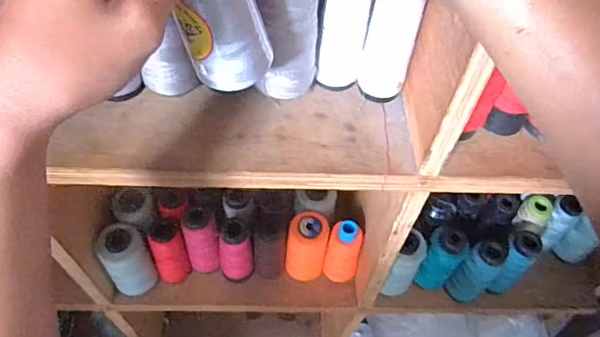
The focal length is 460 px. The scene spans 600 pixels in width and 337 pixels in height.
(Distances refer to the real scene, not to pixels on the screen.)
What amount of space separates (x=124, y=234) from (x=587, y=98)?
492 mm

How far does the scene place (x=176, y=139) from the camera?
0.376 metres

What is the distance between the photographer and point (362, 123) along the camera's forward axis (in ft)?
1.285

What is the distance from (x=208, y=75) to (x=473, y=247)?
413 mm

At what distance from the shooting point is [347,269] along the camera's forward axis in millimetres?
617

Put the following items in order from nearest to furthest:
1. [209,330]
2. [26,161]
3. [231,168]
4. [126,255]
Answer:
[26,161]
[231,168]
[126,255]
[209,330]

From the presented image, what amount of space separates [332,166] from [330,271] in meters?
0.294

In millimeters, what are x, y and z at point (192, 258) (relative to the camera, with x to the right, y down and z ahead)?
(-140, 117, 597)

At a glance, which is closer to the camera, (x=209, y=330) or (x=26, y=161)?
(x=26, y=161)

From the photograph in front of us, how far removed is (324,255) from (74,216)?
1.015ft

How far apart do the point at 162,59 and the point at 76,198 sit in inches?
10.00

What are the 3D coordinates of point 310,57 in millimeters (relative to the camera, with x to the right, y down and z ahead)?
(8, -90, 373)

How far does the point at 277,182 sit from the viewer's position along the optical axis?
0.367 m

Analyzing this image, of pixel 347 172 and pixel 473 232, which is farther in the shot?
pixel 473 232

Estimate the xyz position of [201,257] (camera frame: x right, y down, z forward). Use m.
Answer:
(-0.128, 0.115, 0.597)

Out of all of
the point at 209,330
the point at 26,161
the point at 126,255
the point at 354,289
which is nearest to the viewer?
the point at 26,161

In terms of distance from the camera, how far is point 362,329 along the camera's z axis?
918mm

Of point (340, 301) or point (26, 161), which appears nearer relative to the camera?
point (26, 161)

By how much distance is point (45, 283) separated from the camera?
0.234 meters

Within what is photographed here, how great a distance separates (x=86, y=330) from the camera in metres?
0.854

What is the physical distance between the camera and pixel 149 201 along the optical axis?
0.577 metres

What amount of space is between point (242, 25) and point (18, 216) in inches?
6.34

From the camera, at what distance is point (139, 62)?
0.209 metres
